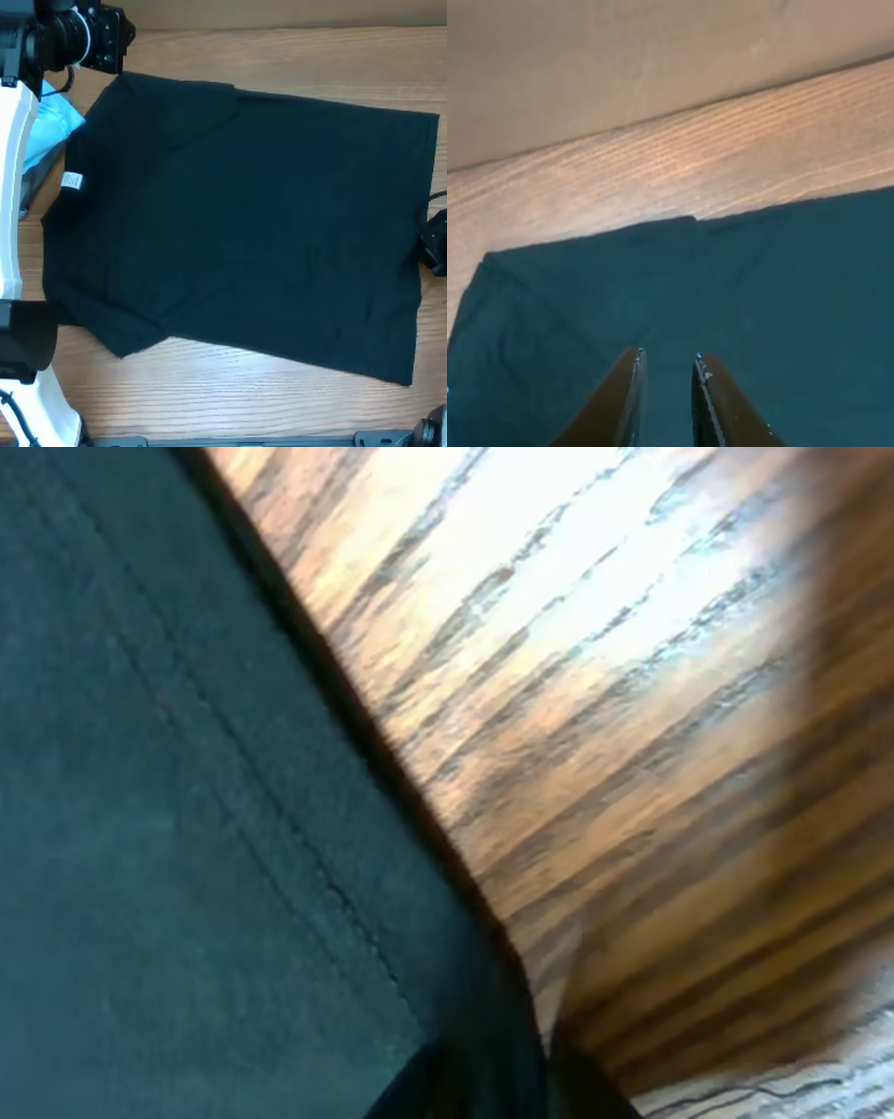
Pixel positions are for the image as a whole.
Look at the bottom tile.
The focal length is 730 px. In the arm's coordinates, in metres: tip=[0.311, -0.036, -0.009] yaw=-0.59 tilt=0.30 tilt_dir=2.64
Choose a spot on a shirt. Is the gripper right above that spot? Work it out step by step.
Shirt: at (66, 756)
Spot straight below the gripper: (502, 1084)
Error right in the picture ≈ -0.053 m
Error up in the picture ≈ 0.041 m
Picture right, in the arm's axes = (cos(yaw), sin(yaw)) = (cos(-0.59), sin(-0.59)) = (0.831, -0.556)
Picture up, in the arm's axes = (-sin(yaw), cos(yaw)) = (0.556, 0.831)
Move = error right × picture right + error up × picture up = -0.053 × (0.831, -0.556) + 0.041 × (0.556, 0.831) = (-0.021, 0.064) m
Goal = tip + move = (0.311, -0.036) + (-0.021, 0.064) = (0.290, 0.028) m
Distance to move = √((-0.021)² + 0.064²) = 0.067 m
Lined up (within 0.02 m)? 0.067 ≥ 0.02, so no
